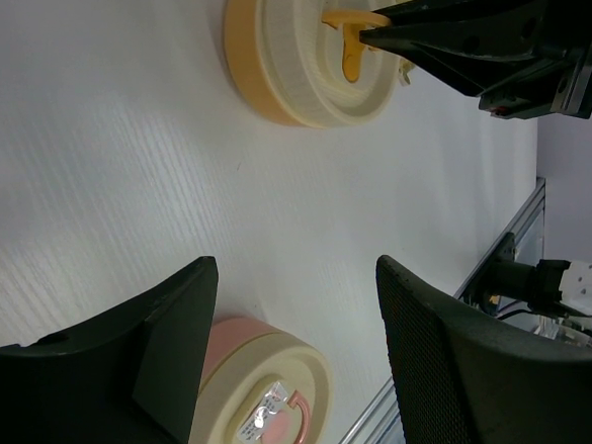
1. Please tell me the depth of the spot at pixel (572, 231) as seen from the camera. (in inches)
34.7 in
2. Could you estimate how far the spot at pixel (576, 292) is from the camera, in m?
0.556 m
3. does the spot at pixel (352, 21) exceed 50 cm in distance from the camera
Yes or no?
no
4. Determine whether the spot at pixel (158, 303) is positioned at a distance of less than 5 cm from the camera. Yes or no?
no
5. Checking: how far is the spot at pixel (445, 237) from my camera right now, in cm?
55.3 cm
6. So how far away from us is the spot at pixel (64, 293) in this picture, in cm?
21.4 cm
